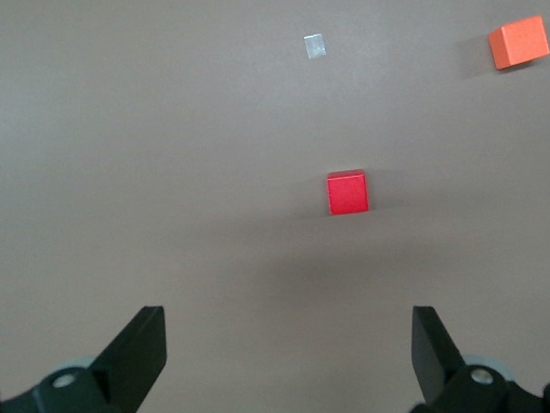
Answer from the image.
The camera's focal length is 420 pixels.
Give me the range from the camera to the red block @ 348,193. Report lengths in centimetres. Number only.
53.4

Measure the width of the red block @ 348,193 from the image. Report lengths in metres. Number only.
0.049

